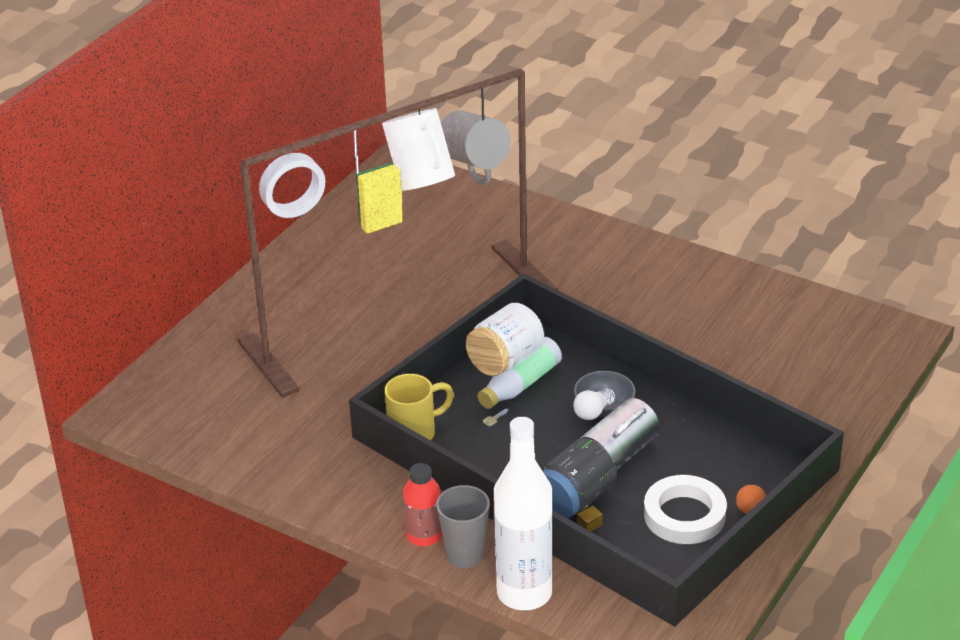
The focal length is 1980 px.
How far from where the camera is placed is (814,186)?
5.001 m

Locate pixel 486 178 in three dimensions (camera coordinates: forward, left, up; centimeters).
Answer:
(311.6, -1.0, 22.2)

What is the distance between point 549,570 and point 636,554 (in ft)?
0.507

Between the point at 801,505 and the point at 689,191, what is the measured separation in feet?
7.373

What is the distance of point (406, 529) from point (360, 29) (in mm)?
1009

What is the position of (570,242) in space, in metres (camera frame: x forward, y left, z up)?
(3.348, -0.153, 0.131)

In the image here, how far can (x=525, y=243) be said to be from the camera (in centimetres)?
324.7

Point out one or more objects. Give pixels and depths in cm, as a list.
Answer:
- cup [463, 524]: 268.6 cm
- mug [415, 402]: 289.8 cm

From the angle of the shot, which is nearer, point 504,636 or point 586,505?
point 586,505

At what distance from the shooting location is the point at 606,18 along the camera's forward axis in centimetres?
569.1

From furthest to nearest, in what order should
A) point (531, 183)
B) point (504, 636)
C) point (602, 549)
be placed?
point (531, 183) > point (504, 636) > point (602, 549)

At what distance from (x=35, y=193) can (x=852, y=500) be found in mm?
1995

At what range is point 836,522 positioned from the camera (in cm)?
405.5

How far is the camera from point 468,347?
298.9 centimetres

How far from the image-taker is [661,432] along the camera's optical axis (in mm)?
2960

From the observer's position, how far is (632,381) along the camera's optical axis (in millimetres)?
3054

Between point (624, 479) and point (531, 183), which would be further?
point (531, 183)

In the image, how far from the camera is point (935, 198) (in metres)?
4.947
